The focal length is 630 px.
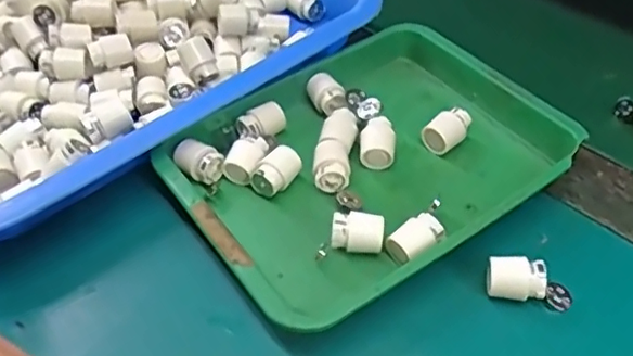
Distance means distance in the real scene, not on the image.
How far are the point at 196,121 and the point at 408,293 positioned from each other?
6.28 inches

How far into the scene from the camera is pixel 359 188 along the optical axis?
0.365m

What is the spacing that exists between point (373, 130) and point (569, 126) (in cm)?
11.5

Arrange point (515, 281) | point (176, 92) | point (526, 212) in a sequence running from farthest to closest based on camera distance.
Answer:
1. point (176, 92)
2. point (526, 212)
3. point (515, 281)

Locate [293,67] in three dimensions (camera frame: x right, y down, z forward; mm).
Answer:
(-15, -72, 410)

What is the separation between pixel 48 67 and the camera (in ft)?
1.340

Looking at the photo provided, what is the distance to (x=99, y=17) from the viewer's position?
1.410 feet

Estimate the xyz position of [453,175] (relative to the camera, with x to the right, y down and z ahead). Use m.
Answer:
(0.082, -0.002, 0.378)

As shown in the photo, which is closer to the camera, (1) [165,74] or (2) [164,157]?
(2) [164,157]

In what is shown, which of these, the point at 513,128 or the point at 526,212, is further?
the point at 513,128

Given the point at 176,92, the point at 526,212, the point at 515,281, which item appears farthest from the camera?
the point at 176,92

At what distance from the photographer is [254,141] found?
37.6cm

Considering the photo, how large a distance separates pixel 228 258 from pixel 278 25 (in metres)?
0.207

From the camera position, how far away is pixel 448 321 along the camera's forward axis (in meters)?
0.310

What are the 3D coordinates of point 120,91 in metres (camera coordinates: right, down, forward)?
(-0.126, -0.055, 0.405)

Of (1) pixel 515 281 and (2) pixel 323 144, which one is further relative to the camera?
(2) pixel 323 144

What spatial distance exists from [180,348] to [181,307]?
2.2 cm

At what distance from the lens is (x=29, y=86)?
41.1 centimetres

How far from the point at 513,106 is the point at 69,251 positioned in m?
0.277

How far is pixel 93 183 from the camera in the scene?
34.6 cm

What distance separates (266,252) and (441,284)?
9.5cm

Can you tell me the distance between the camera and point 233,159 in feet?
1.208

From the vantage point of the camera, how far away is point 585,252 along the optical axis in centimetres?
34.1
